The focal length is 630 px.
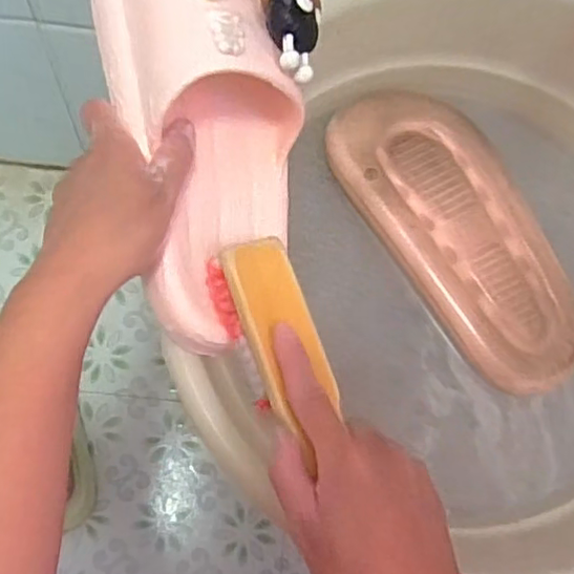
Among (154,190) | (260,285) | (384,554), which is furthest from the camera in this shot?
(260,285)

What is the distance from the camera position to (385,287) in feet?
1.700

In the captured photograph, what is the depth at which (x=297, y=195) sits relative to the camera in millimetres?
526

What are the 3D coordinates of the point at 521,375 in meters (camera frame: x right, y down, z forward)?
(0.169, 0.066, 0.485)

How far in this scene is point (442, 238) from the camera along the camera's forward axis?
0.504 meters

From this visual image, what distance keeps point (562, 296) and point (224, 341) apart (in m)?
0.280

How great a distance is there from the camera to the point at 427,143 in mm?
519

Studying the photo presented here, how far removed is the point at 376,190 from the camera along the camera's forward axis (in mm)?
499

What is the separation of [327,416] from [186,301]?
10.3 centimetres

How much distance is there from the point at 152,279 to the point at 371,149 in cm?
23.6

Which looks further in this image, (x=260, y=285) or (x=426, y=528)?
(x=260, y=285)

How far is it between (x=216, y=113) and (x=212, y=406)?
177mm

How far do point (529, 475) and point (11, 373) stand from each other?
384 millimetres

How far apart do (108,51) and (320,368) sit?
0.701 feet

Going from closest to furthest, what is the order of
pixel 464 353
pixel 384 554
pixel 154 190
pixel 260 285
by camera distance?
1. pixel 384 554
2. pixel 154 190
3. pixel 260 285
4. pixel 464 353

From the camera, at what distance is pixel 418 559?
285 millimetres

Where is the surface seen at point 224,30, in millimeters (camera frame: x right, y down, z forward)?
(-33, -126, 319)

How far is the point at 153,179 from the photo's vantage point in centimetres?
32.4

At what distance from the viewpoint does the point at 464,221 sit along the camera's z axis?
50.9 cm

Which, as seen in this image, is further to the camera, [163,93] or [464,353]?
[464,353]

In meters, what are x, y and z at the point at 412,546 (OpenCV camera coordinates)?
(0.056, 0.118, 0.288)

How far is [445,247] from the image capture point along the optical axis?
0.502m

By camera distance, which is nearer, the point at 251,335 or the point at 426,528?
the point at 426,528
